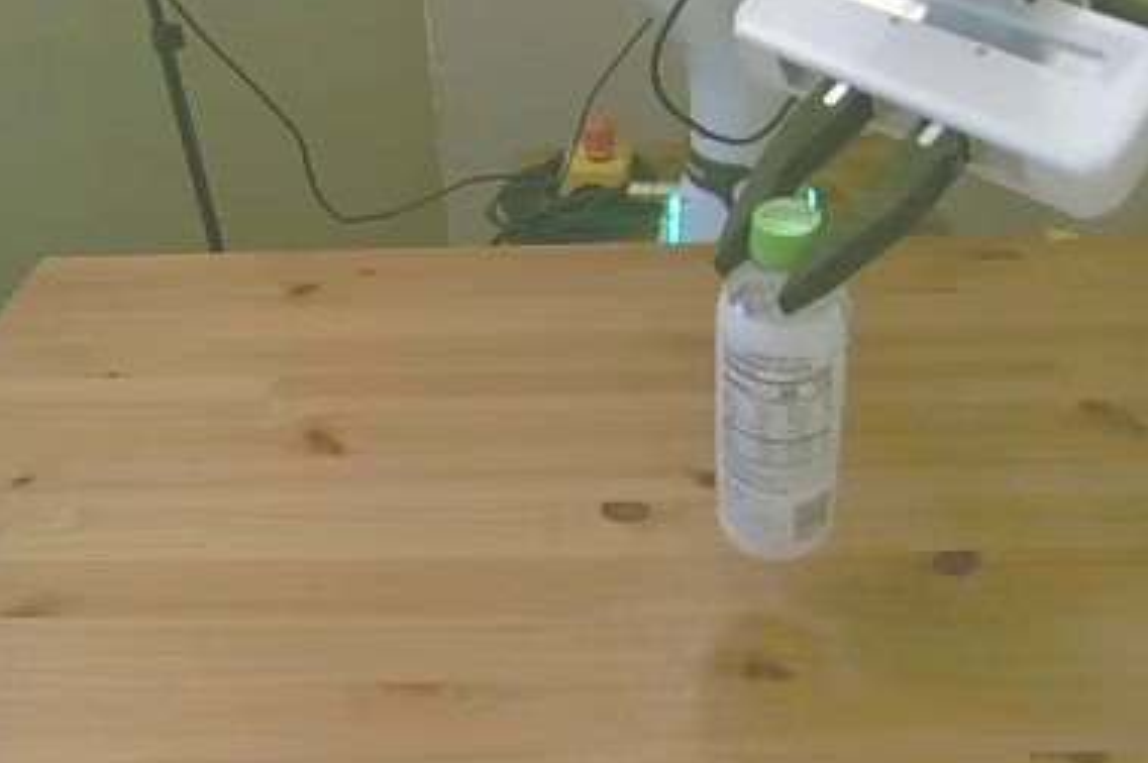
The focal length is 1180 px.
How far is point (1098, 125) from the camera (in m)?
0.454
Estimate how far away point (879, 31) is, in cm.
52.5
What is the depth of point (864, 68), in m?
0.517
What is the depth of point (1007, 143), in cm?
47.1
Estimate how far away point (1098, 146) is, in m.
0.449
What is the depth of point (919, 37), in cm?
51.4
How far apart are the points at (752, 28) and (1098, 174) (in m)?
0.179
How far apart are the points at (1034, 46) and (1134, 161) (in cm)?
6.6
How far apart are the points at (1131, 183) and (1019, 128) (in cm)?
4.8
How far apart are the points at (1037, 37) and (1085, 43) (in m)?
0.020
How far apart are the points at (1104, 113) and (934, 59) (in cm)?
7.7
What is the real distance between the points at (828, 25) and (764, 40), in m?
0.030
